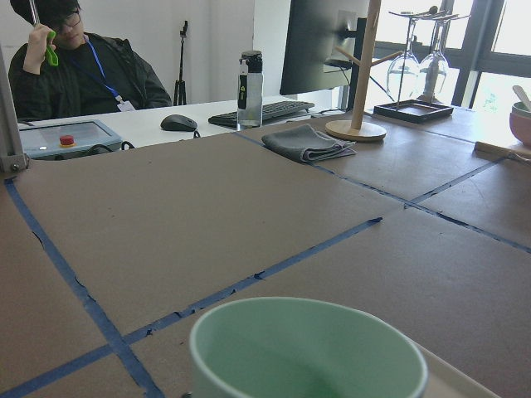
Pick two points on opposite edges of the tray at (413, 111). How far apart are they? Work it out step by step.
Actual size ≈ 16.8 cm
Edges: (382, 105), (444, 116)
Size in pixels = √((444 - 382)² + (116 - 105)²) = 63 px
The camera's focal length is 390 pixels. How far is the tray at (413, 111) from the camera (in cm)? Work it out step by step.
Distance from the camera = focal length × actual size / size in pixels = 390 × 16.8 / 63 = 104.0 cm
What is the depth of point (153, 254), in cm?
37.3
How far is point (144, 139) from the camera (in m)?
1.032
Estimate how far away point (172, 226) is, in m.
0.424
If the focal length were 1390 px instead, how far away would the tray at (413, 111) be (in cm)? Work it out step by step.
Distance from the camera = focal length × actual size / size in pixels = 1390 × 16.8 / 63 = 370.7 cm
